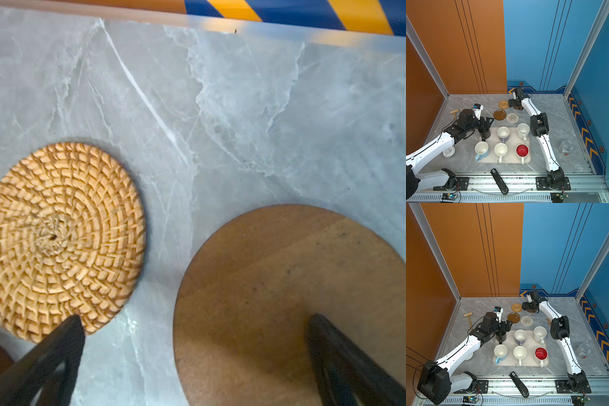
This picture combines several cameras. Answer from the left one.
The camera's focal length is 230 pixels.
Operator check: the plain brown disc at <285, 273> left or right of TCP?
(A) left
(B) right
(B) right

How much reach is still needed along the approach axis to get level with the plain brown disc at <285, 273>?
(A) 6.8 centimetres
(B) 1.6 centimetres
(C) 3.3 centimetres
(B) 1.6 centimetres

